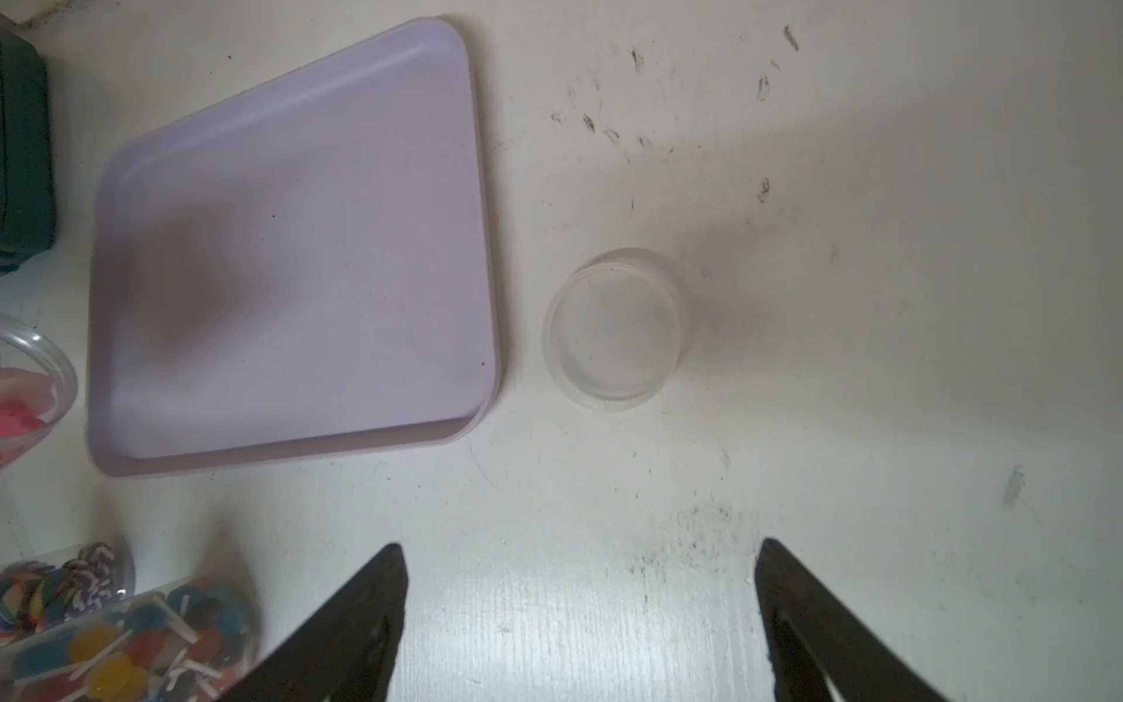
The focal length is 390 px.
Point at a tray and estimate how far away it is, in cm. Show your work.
Location: (294, 303)
Endpoints: (260, 86), (301, 455)
Apparent span = sqrt((301 - 260)^2 + (455 - 86)^2) = 371 px
Physical span ≈ 23.0 cm
Distance from the camera = focal length * physical span / apparent span = 390 * 23.0 / 371 = 24.2 cm
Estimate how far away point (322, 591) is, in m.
0.224
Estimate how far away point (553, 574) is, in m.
0.190
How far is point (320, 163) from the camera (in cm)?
24.9
